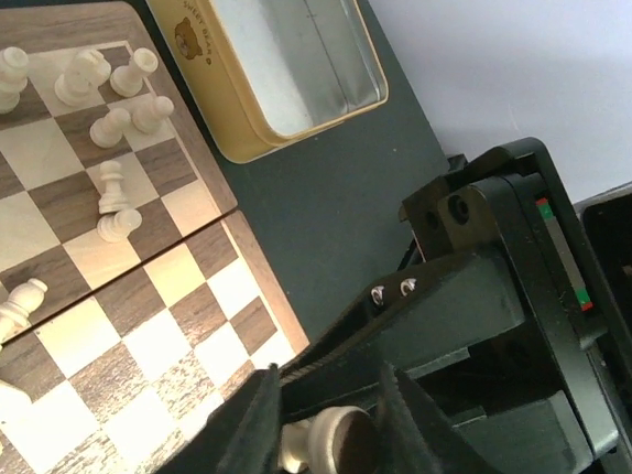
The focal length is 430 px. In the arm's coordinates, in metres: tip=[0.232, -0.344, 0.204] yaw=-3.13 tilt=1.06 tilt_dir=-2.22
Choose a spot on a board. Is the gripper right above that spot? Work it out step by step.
Board: at (126, 373)
Spot straight below the gripper: (325, 392)
Gap right in the image ≈ 0.026 m (measured in the arm's xy plane; from this camera angle, the point appears left of the landing spot)
Gap up in the image ≈ 0.007 m
Image right, in the arm's axes = (cos(yaw), sin(yaw)) = (cos(-3.13), sin(-3.13)) = (-1.000, -0.012)
Image up, in the arm's axes = (-sin(yaw), cos(yaw)) = (0.012, -1.000)
Move = gap right · image right + gap up · image up = 0.026 · (-1.000, -0.012) + 0.007 · (0.012, -1.000) = (-0.026, -0.007) m
Target = tip + move = (0.232, -0.344) + (-0.026, -0.007) = (0.206, -0.351) m
Length of the move = √((-0.026)² + (-0.007)²) = 0.027 m
Lined up (within 0.02 m)? 0.027 ≥ 0.02, so no
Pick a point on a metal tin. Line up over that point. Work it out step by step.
Metal tin: at (275, 55)
Spot straight below the gripper: (325, 392)
Gap right in the image ≈ 0.126 m (measured in the arm's xy plane; from this camera angle, the point appears left of the landing spot)
Gap up in the image ≈ 0.287 m
Image right, in the arm's axes = (cos(yaw), sin(yaw)) = (cos(-3.13), sin(-3.13)) = (-1.000, -0.012)
Image up, in the arm's axes = (-sin(yaw), cos(yaw)) = (0.012, -1.000)
Move = gap right · image right + gap up · image up = 0.126 · (-1.000, -0.012) + 0.287 · (0.012, -1.000) = (-0.123, -0.289) m
Target = tip + move = (0.232, -0.344) + (-0.123, -0.289) = (0.109, -0.633) m
Length of the move = √((-0.123)² + (-0.289)²) = 0.314 m
Lined up to begin with (within 0.02 m)? 0.314 ≥ 0.02, so no
